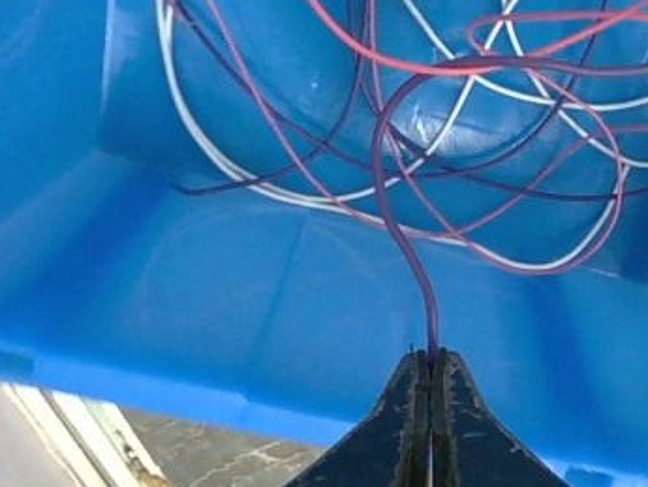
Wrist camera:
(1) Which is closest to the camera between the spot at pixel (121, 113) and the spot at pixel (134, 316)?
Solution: The spot at pixel (134, 316).
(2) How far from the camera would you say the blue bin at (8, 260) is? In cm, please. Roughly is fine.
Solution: Roughly 19 centimetres.
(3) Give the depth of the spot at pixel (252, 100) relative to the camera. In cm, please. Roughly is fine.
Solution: Roughly 25 centimetres.
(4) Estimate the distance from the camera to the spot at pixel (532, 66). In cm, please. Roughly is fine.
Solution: Roughly 23 centimetres.
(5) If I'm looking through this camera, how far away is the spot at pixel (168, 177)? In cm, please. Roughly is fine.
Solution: Roughly 26 centimetres.
